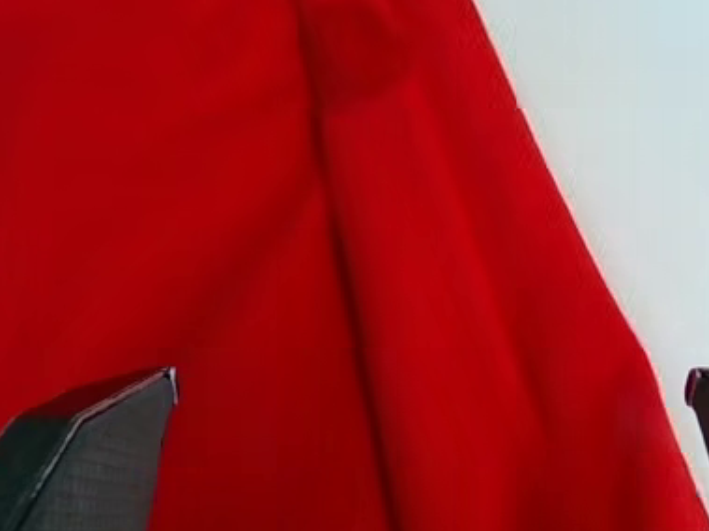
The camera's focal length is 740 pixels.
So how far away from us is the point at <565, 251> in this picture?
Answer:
It's roughly 6.6 inches from the lens.
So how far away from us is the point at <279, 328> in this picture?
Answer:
It's roughly 6.1 inches from the lens.
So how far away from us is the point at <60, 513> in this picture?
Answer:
It's roughly 2.6 inches from the lens.
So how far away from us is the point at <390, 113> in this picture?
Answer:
It's roughly 7.6 inches from the lens.
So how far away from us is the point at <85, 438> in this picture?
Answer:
It's roughly 2.9 inches from the lens.
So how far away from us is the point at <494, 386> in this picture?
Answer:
It's roughly 5.7 inches from the lens.
